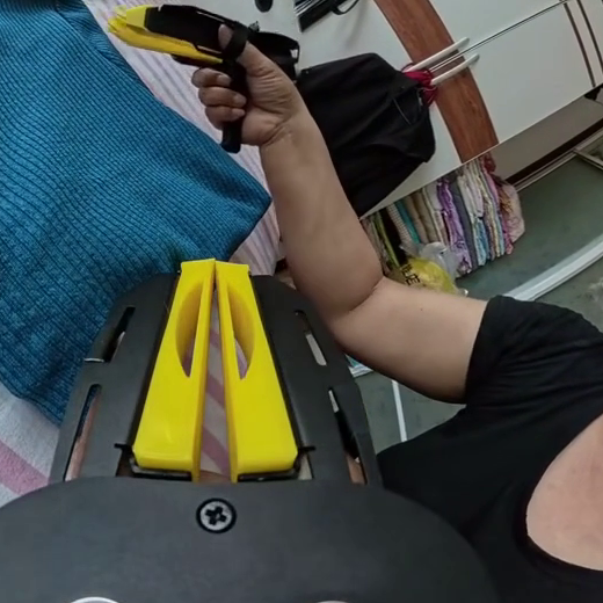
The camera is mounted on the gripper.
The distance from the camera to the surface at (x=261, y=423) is 7.2 centimetres.
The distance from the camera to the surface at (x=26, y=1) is 12.6 centimetres.
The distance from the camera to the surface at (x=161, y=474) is 6.0 centimetres.
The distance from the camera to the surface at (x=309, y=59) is 128.4 centimetres.
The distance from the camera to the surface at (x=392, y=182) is 147.9 centimetres.
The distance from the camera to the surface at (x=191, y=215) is 21.3 centimetres.
